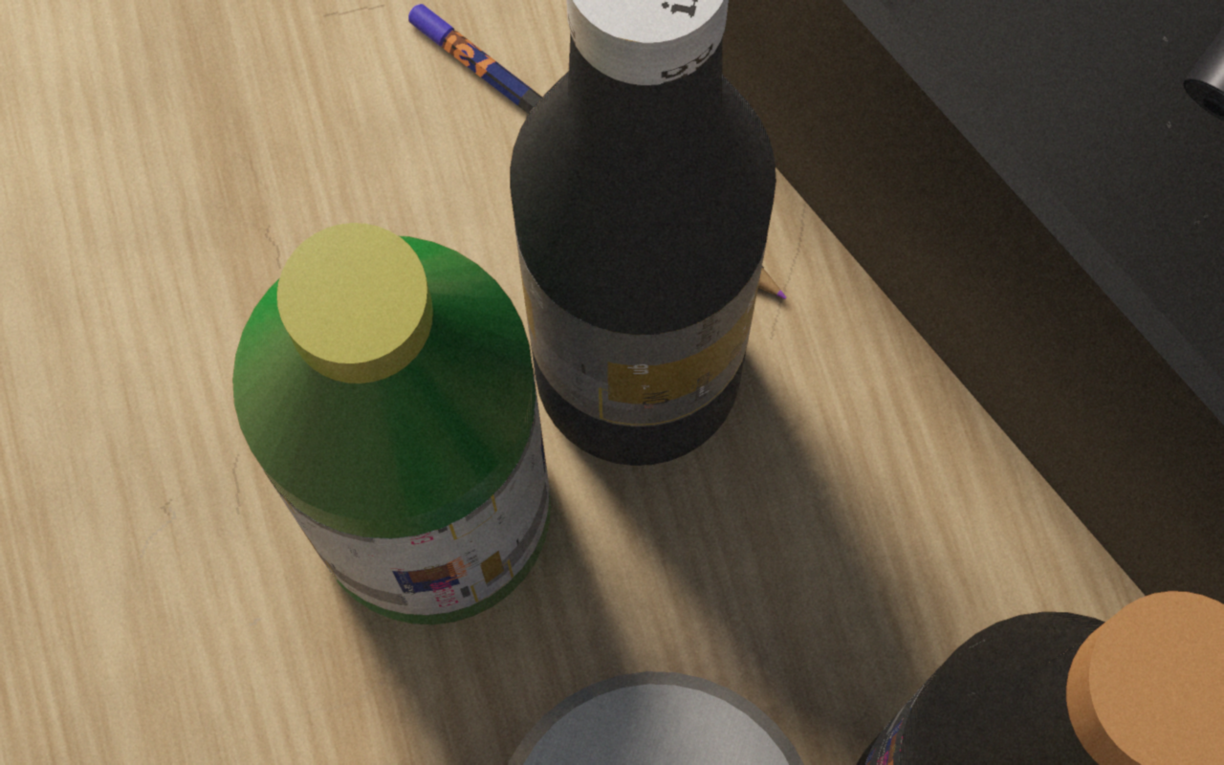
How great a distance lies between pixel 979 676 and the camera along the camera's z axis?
396 millimetres

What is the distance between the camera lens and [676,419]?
0.53 metres

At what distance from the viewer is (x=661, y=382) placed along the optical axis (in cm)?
49.8

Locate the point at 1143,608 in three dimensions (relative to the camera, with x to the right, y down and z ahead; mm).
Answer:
(86, 37, 324)

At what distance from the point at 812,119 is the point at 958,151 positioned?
0.08 metres

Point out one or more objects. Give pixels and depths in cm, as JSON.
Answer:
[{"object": "bottle", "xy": [398, 421], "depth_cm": 42.2}]

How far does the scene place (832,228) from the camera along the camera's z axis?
23.22 inches

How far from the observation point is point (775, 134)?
0.58 m

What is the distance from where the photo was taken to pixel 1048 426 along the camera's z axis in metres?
0.54

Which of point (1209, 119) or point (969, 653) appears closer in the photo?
point (969, 653)

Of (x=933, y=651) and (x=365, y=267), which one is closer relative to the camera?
(x=365, y=267)

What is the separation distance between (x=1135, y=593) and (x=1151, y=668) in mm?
246

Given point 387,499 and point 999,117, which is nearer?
point 387,499

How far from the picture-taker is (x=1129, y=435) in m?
0.50

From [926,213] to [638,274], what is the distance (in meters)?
0.12

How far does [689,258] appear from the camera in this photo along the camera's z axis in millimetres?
431

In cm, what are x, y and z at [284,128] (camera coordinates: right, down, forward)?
(-9.9, -7.7, 60.4)

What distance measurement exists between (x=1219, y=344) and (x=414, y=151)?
9.59 inches
